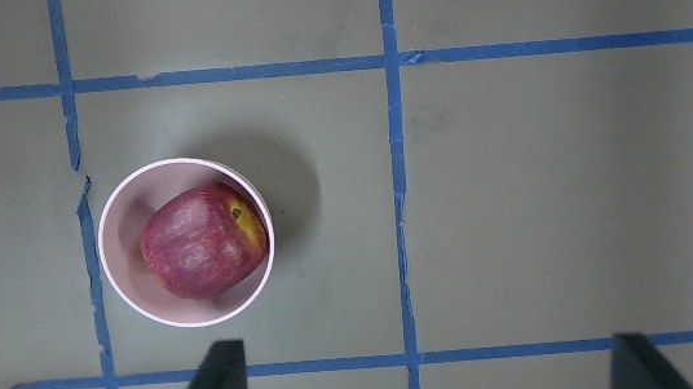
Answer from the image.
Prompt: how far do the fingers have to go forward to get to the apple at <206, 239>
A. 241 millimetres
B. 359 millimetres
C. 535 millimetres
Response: A

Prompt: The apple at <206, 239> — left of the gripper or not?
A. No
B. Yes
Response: B

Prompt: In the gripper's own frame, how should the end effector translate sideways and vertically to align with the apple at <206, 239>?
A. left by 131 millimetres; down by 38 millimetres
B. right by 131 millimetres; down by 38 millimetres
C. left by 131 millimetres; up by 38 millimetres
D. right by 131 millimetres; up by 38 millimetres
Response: A

